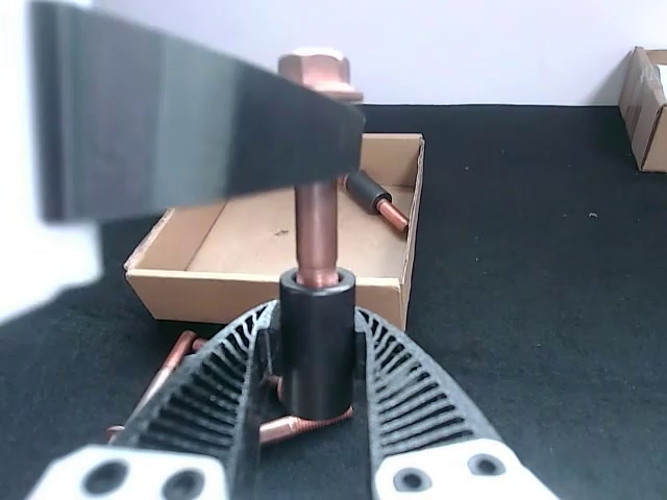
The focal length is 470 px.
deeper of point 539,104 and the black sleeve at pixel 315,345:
point 539,104
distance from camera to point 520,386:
9.2 inches
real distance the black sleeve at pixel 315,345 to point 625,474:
6.6 inches
